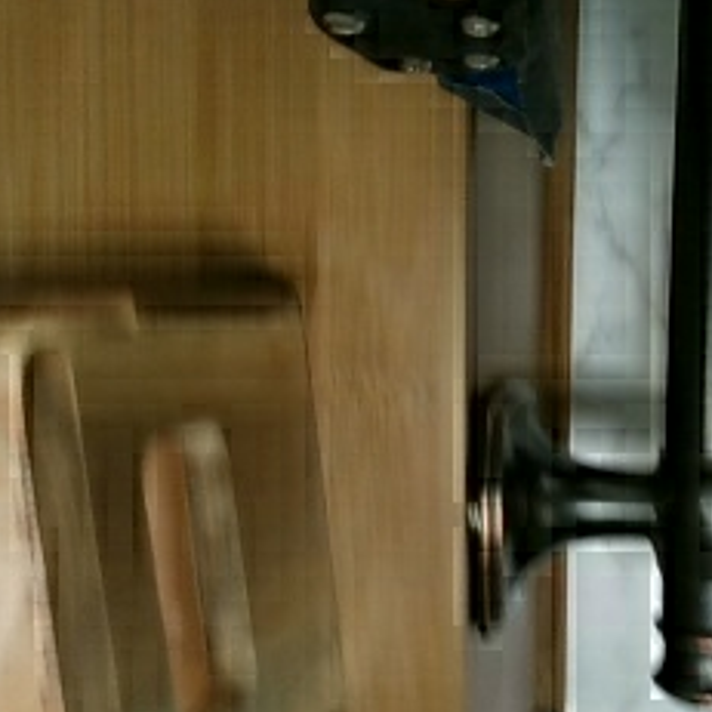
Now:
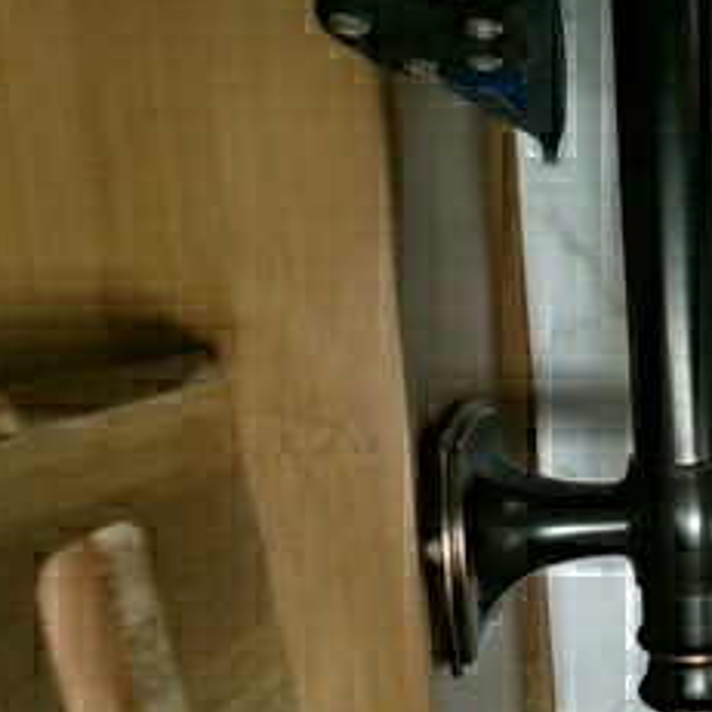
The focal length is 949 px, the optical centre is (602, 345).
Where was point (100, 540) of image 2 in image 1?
[190, 439]
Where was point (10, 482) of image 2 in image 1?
[126, 367]
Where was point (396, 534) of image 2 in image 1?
[445, 483]
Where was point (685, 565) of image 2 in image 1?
[708, 560]
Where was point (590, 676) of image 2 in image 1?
[597, 674]
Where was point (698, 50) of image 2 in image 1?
out of view
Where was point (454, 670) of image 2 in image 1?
[480, 626]
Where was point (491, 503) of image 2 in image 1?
[528, 478]
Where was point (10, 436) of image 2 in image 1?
[132, 331]
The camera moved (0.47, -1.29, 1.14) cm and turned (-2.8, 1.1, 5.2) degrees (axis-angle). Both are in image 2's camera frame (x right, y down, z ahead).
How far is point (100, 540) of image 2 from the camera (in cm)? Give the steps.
Match in image 1: (190, 439)
Lens distortion: small
With the camera's turn undone = (190, 439) rotated by (2.8, -1.1, -5.2) degrees = (178, 431)
Disparity in y = 431 − 540 = -109 px
Pixels from centre = 431 − 345 = 86 px
Depth = (focal length × move down − pixels from centre × move ahead) / disparity = (949 × (-1.29) − 86 × 1.14) / (-109) = (-1224.21 − 98.04) / (-109) = -1322.25 / (-109) = 12.1 cm
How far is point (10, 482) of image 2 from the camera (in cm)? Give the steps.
Match in image 1: (126, 367)
Lens distortion: small
With the camera's turn undone = (126, 367) rotated by (2.8, -1.1, -5.2) degrees = (105, 365)
Disparity in y = 365 − 482 = -117 px
Pixels from centre = 365 − 345 = 20 px
Depth = (focal length × move down − pixels from centre × move ahead) / disparity = (949 × (-1.29) − 20 × 1.14) / (-117) = (-1224.21 − 22.8) / (-117) = -1247.01 / (-117) = 10.7 cm
